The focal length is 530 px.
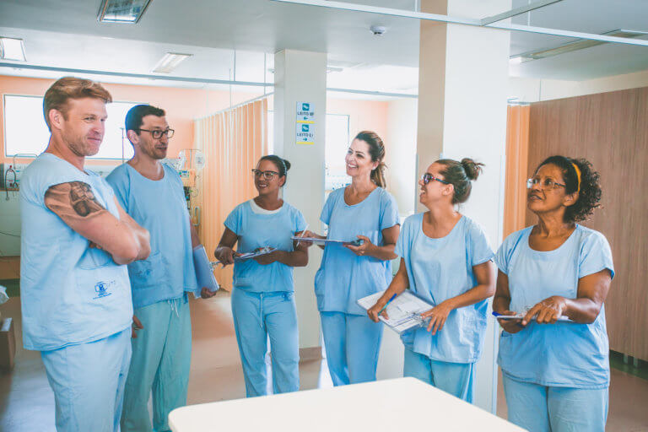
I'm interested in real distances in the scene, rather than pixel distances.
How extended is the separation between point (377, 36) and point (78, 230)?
9.81ft

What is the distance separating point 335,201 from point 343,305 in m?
0.59

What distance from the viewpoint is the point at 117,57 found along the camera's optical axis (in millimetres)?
5855

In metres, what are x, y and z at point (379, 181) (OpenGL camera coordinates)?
(0.31, 0.19, -2.90)

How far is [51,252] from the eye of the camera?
5.54 ft

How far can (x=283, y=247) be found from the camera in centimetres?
295

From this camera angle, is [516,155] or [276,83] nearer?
[276,83]

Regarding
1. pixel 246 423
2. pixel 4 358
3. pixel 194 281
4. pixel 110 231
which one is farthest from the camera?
pixel 4 358

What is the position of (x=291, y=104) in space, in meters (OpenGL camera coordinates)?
(-0.26, 0.91, -4.27)

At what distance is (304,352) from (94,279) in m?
2.86

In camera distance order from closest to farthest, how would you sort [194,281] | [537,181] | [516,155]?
1. [537,181]
2. [194,281]
3. [516,155]

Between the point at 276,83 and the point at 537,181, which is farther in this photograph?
the point at 276,83

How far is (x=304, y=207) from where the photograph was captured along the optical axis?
4.35 metres

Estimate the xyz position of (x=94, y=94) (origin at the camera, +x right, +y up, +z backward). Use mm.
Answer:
(-784, 413, -1792)

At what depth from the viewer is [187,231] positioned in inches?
97.7

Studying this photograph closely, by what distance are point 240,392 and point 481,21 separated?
2.74m

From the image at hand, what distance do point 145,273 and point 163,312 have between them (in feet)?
0.66

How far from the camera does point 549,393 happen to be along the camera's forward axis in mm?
1917

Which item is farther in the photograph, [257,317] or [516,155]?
[516,155]

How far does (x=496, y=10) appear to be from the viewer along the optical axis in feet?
9.33

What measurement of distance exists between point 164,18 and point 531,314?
10.0 feet

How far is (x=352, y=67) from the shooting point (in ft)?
20.0

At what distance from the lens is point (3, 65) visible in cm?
354
